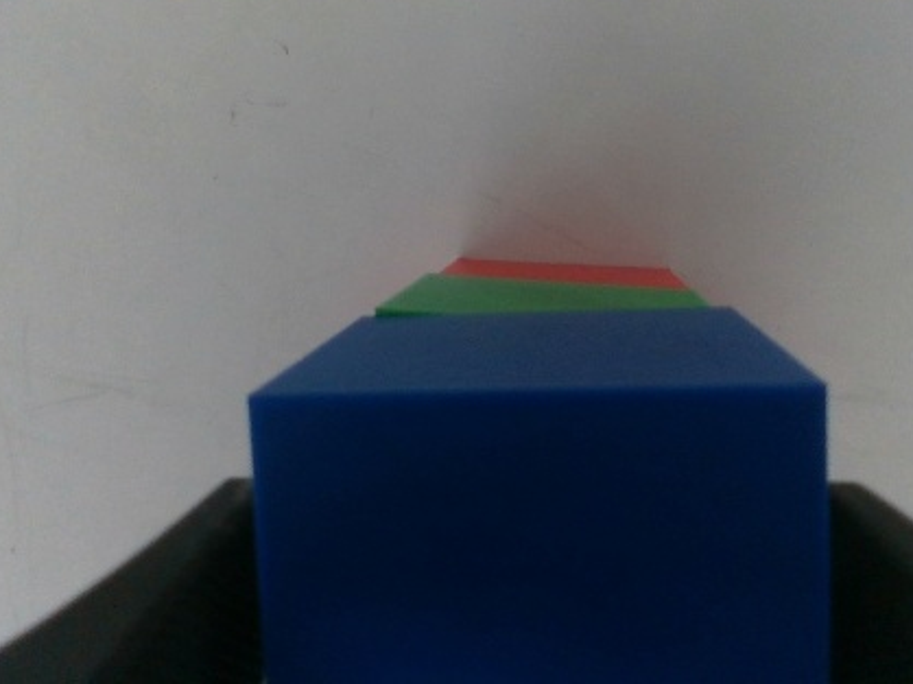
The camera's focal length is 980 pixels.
Where is the blue cube at x=540, y=475 vertically relative to where my hand is pointing, in the wrist camera image? I need it in cm.
Answer:
2.5 cm up
